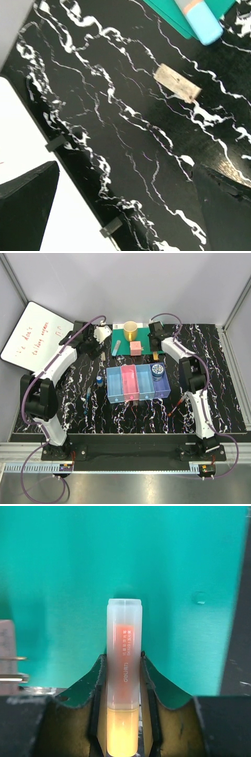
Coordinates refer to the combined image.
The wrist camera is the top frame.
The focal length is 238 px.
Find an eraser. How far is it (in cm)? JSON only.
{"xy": [177, 82], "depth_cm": 27.2}
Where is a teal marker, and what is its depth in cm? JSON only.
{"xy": [197, 10], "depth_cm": 24.3}
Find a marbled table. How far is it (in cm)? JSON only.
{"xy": [133, 140], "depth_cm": 32.2}
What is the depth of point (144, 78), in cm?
30.2
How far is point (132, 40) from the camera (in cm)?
30.2
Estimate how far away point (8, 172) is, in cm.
34.4
